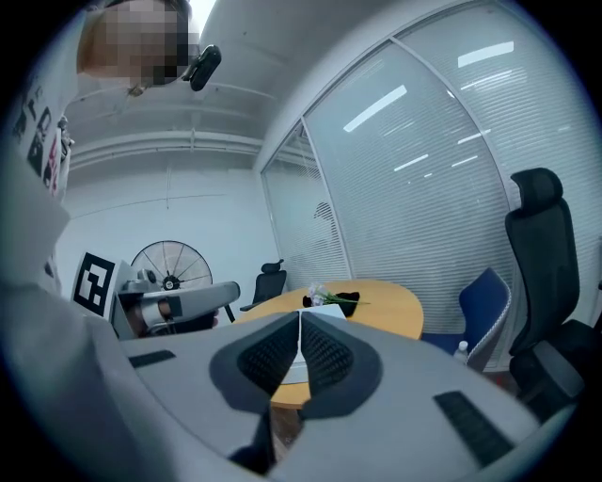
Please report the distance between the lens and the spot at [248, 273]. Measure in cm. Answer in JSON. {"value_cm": 182}
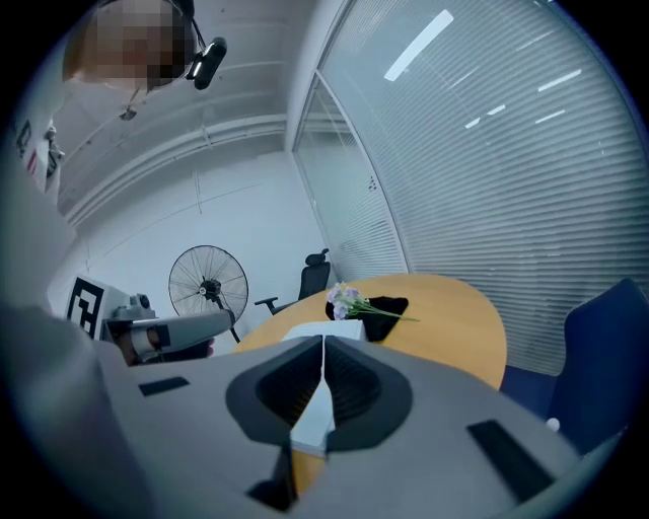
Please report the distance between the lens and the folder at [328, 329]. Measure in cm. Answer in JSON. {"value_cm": 41}
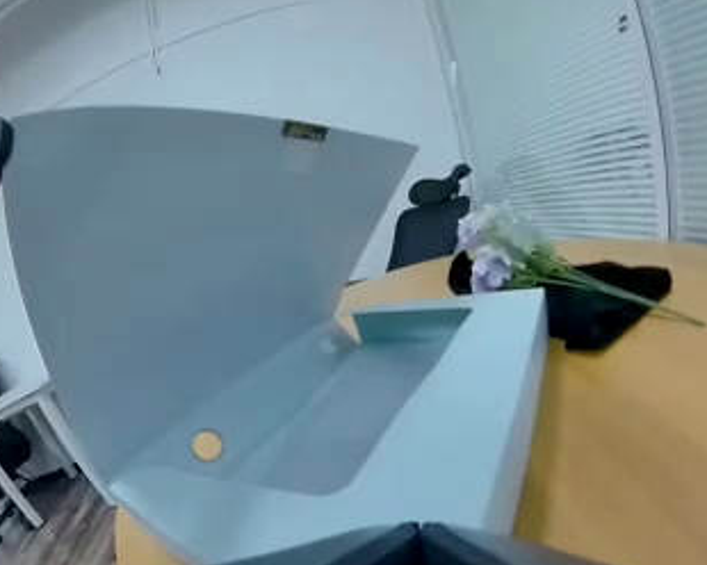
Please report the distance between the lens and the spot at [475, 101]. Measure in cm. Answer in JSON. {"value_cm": 136}
